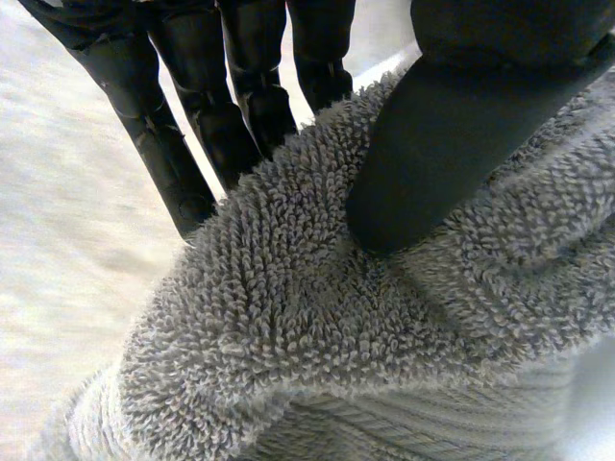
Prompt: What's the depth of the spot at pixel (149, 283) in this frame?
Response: Around 58.2 cm.

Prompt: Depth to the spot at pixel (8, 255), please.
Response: About 47.5 cm.

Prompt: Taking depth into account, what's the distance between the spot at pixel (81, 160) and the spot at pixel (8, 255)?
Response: It comes to 15.9 cm.

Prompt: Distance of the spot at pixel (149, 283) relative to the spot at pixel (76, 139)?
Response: Roughly 23.6 cm.

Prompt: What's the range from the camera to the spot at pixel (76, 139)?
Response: Close to 54.2 cm.

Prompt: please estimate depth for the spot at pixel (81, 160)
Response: About 54.2 cm from the camera.

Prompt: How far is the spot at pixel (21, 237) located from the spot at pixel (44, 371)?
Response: It's about 17.6 cm.

